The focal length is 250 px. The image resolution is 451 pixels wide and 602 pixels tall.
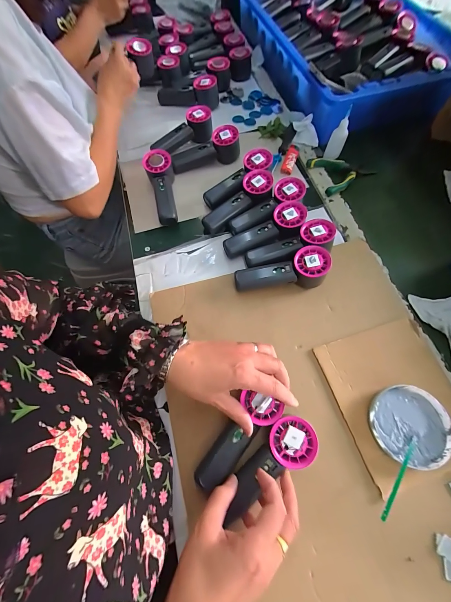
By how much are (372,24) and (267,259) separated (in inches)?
29.56

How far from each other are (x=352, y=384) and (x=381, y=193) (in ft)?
1.961

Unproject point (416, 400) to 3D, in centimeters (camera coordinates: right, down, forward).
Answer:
(27.4, 14.3, 36.2)

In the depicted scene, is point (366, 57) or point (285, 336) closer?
point (285, 336)

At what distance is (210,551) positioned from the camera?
235 millimetres

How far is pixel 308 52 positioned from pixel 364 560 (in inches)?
39.14

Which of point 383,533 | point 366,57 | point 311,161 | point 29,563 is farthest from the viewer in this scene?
point 366,57

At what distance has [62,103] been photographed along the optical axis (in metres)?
0.401

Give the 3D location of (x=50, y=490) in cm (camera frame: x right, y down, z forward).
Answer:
(-10.6, 11.5, 15.4)

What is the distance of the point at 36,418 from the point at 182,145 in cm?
61.5

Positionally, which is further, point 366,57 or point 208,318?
point 366,57

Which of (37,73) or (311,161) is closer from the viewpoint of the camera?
(37,73)

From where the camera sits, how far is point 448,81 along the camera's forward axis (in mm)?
539

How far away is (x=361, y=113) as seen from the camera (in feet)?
1.840

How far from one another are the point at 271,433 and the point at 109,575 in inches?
7.94

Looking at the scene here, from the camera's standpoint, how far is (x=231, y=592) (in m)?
0.218

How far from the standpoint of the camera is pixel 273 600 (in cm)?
29.3

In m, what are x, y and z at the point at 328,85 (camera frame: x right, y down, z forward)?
(0.209, -0.439, 0.515)

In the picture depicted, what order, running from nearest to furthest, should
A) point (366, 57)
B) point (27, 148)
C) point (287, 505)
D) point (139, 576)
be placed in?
point (139, 576)
point (287, 505)
point (27, 148)
point (366, 57)

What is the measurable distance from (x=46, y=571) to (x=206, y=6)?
4.000 ft

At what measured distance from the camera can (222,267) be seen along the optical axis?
0.474 meters

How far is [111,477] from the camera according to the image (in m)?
0.186

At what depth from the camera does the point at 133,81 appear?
520mm
